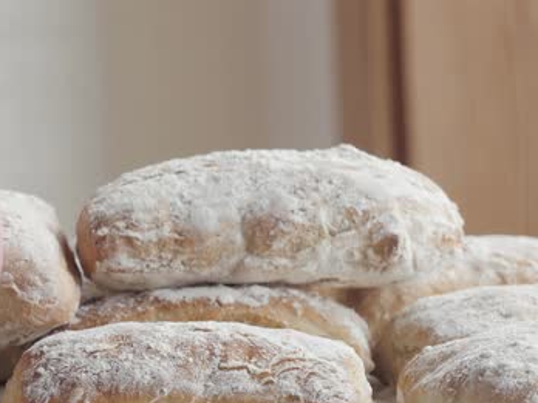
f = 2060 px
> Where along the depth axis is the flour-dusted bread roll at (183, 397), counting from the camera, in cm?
Estimated at 69 cm.
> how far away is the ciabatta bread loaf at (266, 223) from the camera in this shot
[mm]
Its depth is about 794 mm.
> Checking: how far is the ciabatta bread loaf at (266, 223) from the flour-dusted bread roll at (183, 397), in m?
~0.13 m
